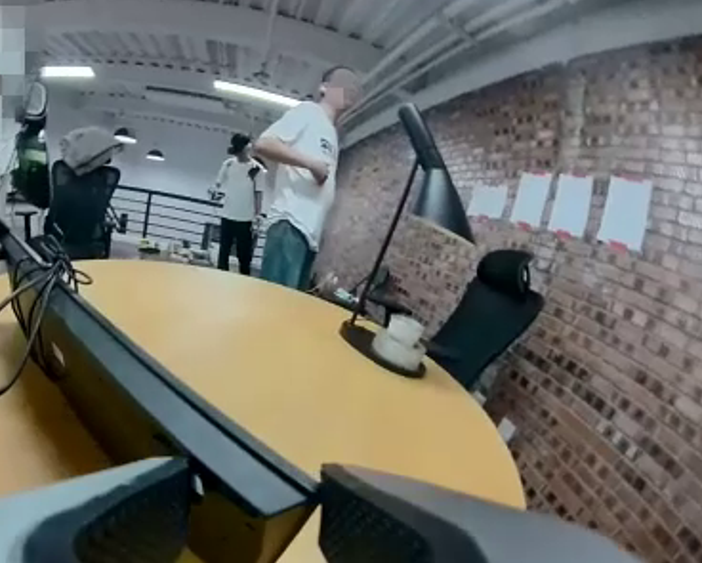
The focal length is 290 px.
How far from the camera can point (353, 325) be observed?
69.8 cm

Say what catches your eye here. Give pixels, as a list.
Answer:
- keyboard (128, 378)

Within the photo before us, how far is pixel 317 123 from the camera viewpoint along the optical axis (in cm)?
134.8

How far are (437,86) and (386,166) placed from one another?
1.005m

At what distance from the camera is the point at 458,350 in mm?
1242

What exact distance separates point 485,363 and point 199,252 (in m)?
4.166

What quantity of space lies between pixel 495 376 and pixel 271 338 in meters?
1.469

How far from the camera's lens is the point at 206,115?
4254mm

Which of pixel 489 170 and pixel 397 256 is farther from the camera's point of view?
pixel 397 256

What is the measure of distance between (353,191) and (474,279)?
288.7 cm

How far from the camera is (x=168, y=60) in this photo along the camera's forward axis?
315.5 centimetres

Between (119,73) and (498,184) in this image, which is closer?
(498,184)

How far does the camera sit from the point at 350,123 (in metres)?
4.318

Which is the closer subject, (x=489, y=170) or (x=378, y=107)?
(x=489, y=170)

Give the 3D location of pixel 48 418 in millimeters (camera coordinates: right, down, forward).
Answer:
(-251, 116, 139)

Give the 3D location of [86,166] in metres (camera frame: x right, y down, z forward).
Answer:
(-1.700, -0.870, 1.378)

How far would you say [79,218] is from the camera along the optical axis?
54.22 inches

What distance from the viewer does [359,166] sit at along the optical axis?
13.311 ft
